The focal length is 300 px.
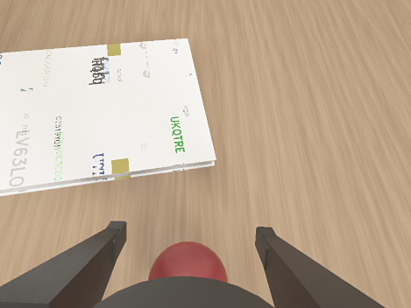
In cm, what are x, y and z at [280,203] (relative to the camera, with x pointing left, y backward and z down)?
(-4.8, -20.2, 3.2)

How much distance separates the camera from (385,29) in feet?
0.966

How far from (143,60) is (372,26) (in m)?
0.228

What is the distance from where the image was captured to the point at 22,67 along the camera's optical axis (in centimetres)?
22.5

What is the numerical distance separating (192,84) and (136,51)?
0.185 feet

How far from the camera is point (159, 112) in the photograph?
0.708 feet

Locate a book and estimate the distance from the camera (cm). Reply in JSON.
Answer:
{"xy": [71, 120], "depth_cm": 20.7}

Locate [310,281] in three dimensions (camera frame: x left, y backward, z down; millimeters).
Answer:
(-33, -102, 40)

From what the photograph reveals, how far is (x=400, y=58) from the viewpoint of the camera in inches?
10.86

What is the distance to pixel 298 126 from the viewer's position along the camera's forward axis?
23.2 cm

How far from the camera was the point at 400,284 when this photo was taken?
185mm

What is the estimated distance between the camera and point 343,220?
200 millimetres

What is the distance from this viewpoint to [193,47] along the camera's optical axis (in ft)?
0.861
